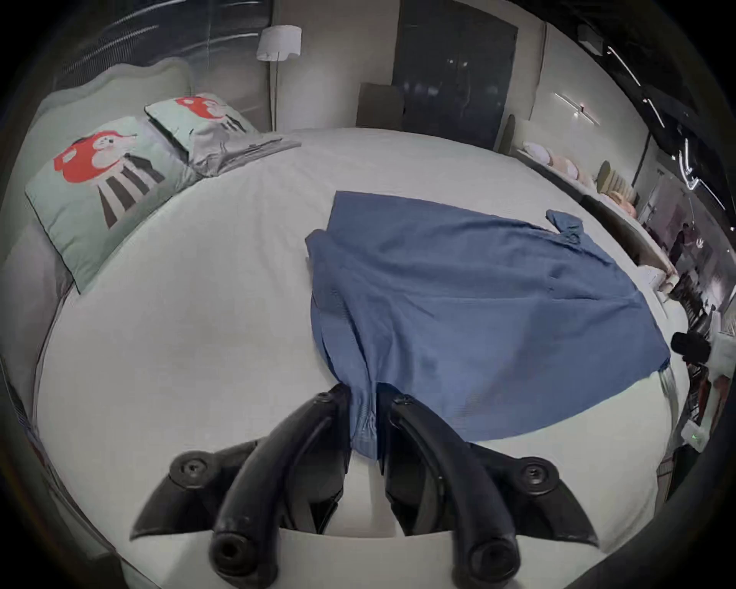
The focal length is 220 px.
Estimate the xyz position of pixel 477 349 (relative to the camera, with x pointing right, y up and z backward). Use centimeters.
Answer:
(9.2, -4.7, -16.5)

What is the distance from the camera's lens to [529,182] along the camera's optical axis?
591mm

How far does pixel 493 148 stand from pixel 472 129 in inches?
16.33

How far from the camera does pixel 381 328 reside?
0.169 meters

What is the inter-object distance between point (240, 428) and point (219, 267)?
0.169 m

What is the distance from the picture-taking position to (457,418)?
0.134 meters

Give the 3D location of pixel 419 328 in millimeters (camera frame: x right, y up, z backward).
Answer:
(42, -28, -172)

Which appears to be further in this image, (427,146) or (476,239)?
(427,146)

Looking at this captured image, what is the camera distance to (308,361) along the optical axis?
14.8cm

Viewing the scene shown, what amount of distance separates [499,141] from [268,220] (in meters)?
3.252

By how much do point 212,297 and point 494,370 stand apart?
0.263 m

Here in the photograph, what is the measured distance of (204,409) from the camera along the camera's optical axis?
0.113 m

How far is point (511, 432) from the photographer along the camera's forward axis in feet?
0.403

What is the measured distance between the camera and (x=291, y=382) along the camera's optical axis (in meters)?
0.136

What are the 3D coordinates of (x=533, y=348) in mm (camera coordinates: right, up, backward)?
(158, -52, -166)

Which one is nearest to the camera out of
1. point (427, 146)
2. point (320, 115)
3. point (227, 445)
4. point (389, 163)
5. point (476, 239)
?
point (227, 445)

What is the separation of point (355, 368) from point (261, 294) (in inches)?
4.30

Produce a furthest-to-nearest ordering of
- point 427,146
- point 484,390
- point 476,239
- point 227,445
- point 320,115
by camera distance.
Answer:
point 320,115 > point 427,146 > point 476,239 > point 484,390 > point 227,445

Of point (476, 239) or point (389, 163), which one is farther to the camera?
point (389, 163)

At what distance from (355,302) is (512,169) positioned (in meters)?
0.975

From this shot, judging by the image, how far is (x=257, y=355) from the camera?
0.479ft

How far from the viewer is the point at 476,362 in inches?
6.26

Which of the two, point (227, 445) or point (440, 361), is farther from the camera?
point (440, 361)
